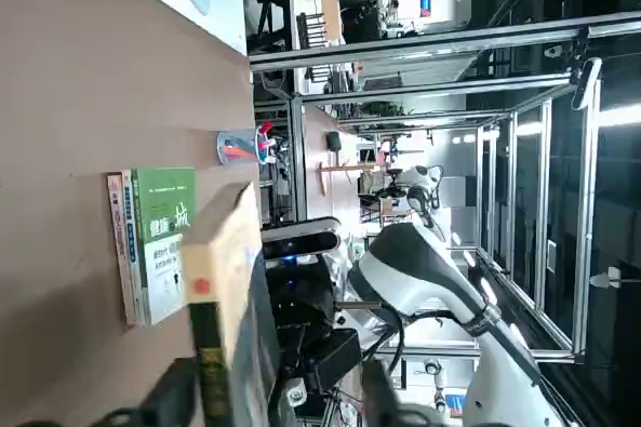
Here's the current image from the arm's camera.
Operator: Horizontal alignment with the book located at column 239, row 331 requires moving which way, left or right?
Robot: Left.
